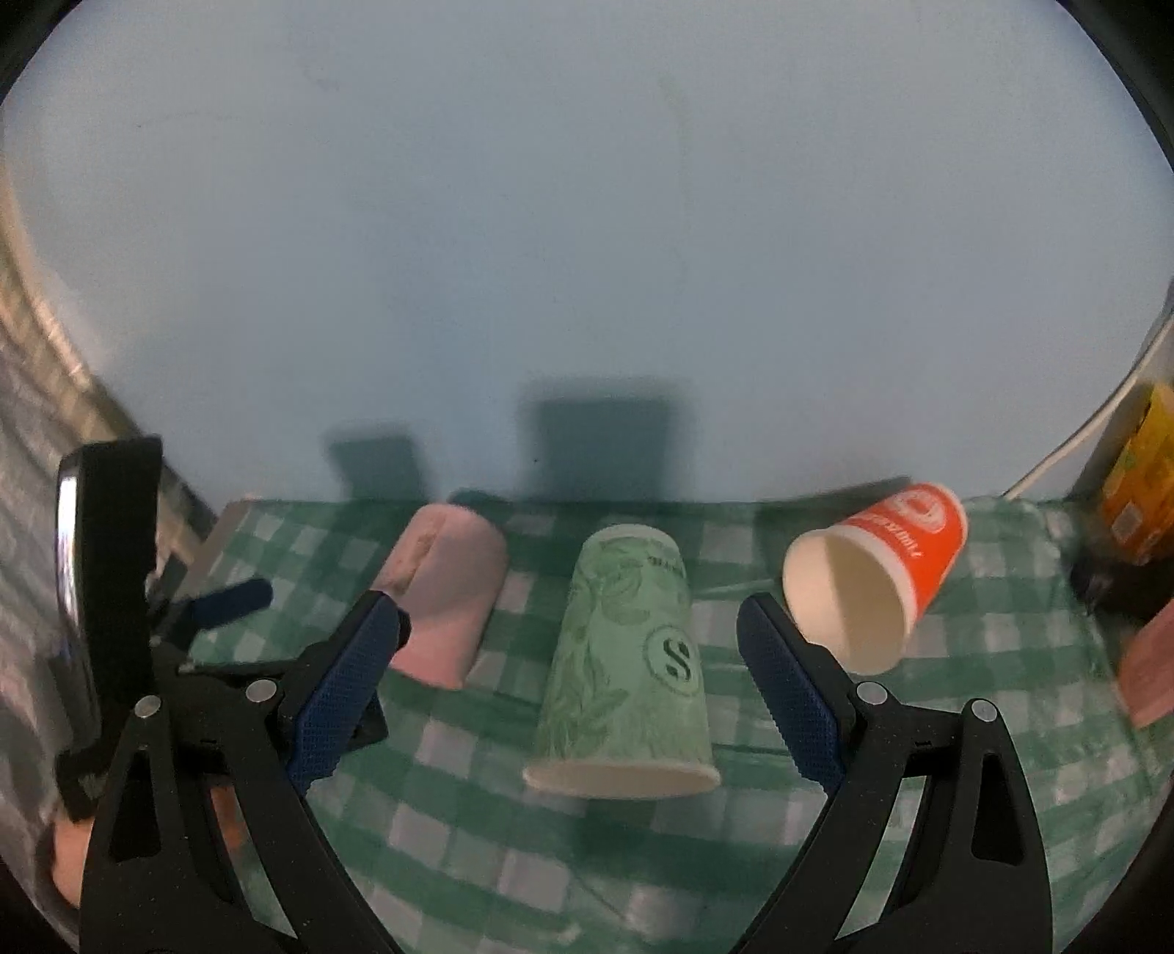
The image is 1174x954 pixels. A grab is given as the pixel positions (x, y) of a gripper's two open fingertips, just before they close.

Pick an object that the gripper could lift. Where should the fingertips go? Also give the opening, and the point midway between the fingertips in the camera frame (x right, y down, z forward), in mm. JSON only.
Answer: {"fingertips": [[534, 668], [721, 660]], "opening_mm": 87, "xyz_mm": [26, 88, 194]}

